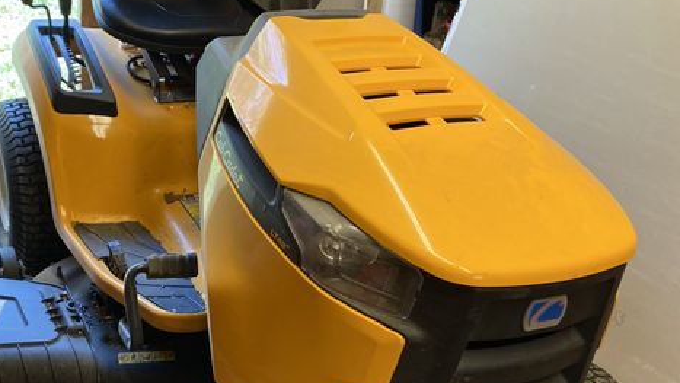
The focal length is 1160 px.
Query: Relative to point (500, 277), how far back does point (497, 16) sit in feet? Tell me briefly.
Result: Approximately 4.3 ft.
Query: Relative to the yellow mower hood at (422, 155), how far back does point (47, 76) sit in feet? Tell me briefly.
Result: Approximately 2.6 ft.
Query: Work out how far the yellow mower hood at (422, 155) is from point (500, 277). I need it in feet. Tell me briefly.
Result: About 0.7 ft apart.
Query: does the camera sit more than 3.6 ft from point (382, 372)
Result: Yes
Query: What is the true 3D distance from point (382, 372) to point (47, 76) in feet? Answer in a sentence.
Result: It comes to 3.9 ft.
